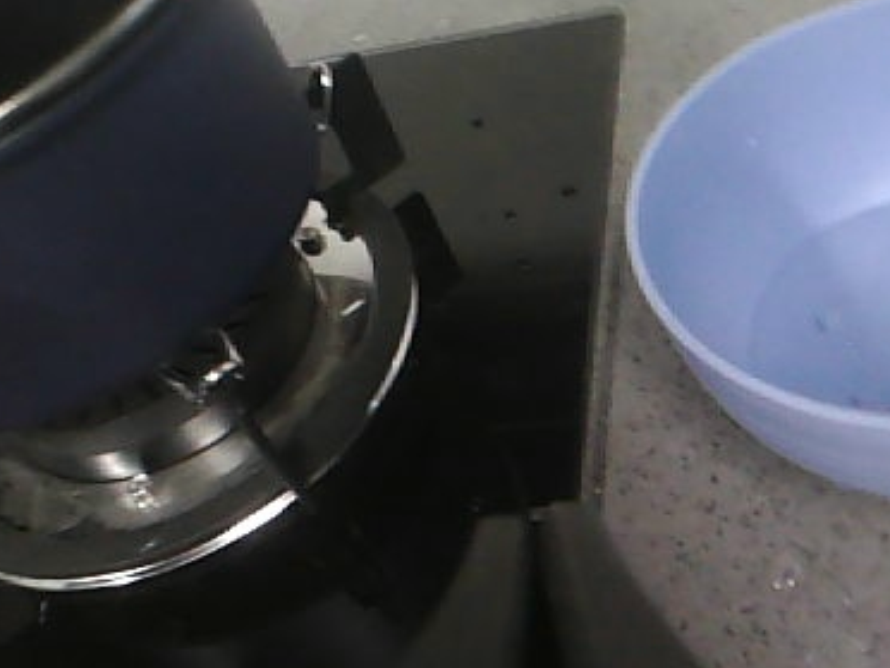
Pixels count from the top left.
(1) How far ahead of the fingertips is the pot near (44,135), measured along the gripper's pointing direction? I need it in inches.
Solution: 6.3 in.
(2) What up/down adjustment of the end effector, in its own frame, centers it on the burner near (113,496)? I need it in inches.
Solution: Down 4.6 in.
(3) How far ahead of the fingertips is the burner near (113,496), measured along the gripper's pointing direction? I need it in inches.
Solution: 8.5 in.
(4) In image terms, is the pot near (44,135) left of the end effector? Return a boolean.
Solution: True
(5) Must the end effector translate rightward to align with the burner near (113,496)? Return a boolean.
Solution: False
